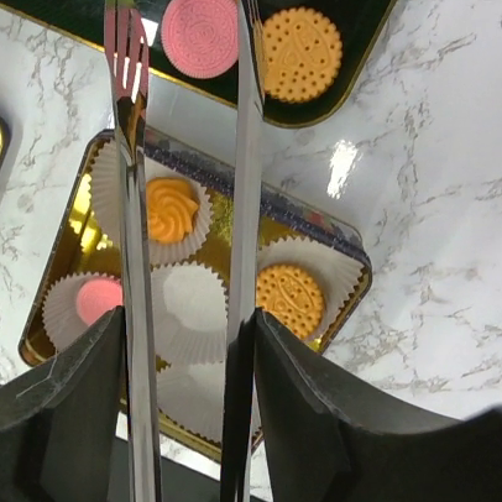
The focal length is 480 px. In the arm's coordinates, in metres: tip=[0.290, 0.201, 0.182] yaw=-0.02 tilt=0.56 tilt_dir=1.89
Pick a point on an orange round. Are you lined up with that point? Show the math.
Orange round: pixel (301, 53)
Going straight down, the gripper lands at: (238, 213)
Offset right in the image ≈ 0.029 m
Offset up in the image ≈ 0.086 m
Image right, in the arm's axes = (cos(yaw), sin(yaw)) = (cos(-0.02), sin(-0.02)) = (1.000, -0.020)
Image up, in the arm's axes = (-sin(yaw), cos(yaw)) = (0.020, 1.000)
Move = offset right · image right + offset up · image up = 0.029 · (1.000, -0.020) + 0.086 · (0.020, 1.000) = (0.031, 0.085) m
New position = tip + move = (0.290, 0.201) + (0.031, 0.085) = (0.321, 0.286) m
Length of the move = √(0.031² + 0.085²) = 0.090 m
Lined up (within 0.02 m)? 0.090 ≥ 0.02, so no
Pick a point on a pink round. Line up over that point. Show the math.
Pink round: pixel (207, 30)
Going straight down, the gripper lands at: (238, 213)
Offset right in the image ≈ -0.019 m
Offset up in the image ≈ 0.097 m
Image right, in the arm's axes = (cos(yaw), sin(yaw)) = (cos(-0.02), sin(-0.02)) = (1.000, -0.020)
Image up, in the arm's axes = (-sin(yaw), cos(yaw)) = (0.020, 1.000)
Move = offset right · image right + offset up · image up = -0.019 · (1.000, -0.020) + 0.097 · (0.020, 1.000) = (-0.017, 0.097) m
New position = tip + move = (0.290, 0.201) + (-0.017, 0.097) = (0.273, 0.298) m
Length of the move = √((-0.017)² + 0.097²) = 0.098 m
Lined up before moving (within 0.02 m)? 0.098 ≥ 0.02, so no
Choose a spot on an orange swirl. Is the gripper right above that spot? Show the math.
Orange swirl: pixel (171, 207)
Going straight down, the gripper lands at: (238, 213)
Offset right in the image ≈ -0.042 m
Offset up in the image ≈ 0.000 m
Image right, in the arm's axes = (cos(yaw), sin(yaw)) = (cos(-0.02), sin(-0.02)) = (1.000, -0.020)
Image up, in the arm's axes = (-sin(yaw), cos(yaw)) = (0.020, 1.000)
Move = offset right · image right + offset up · image up = -0.042 · (1.000, -0.020) + 0.000 · (0.020, 1.000) = (-0.042, 0.001) m
New position = tip + move = (0.290, 0.201) + (-0.042, 0.001) = (0.248, 0.202) m
Length of the move = √((-0.042)² + 0.001²) = 0.042 m
Lined up (within 0.02 m)? 0.042 ≥ 0.02, so no
